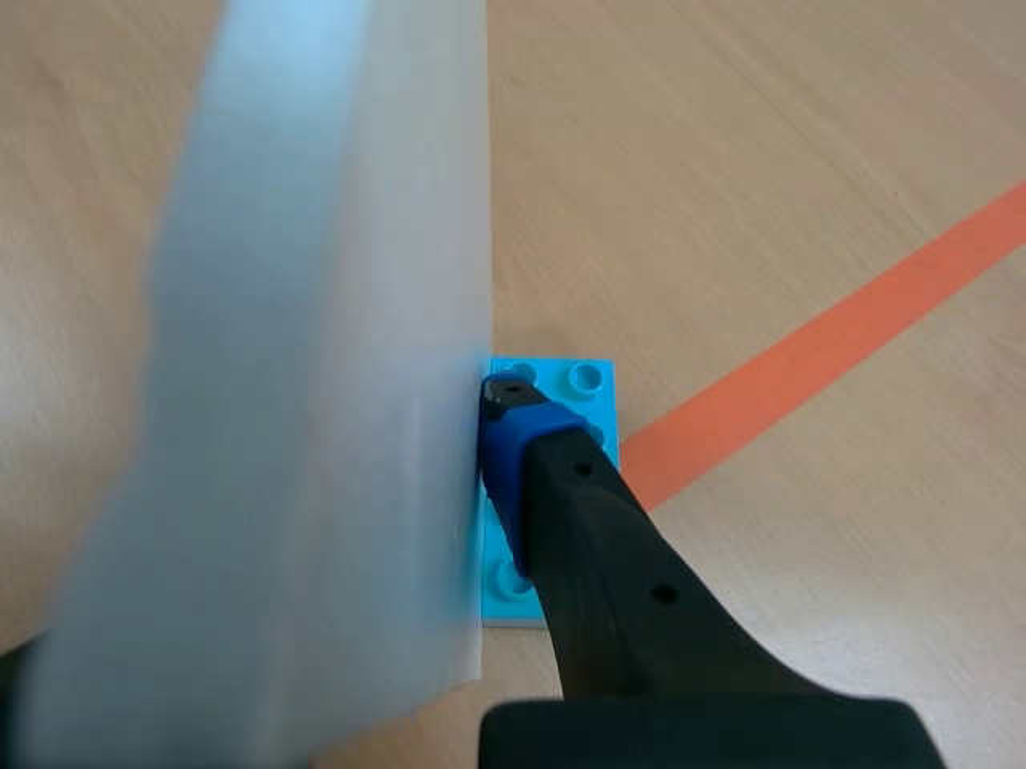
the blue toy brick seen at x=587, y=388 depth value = 0.170 m
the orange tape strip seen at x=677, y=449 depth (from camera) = 0.193 m
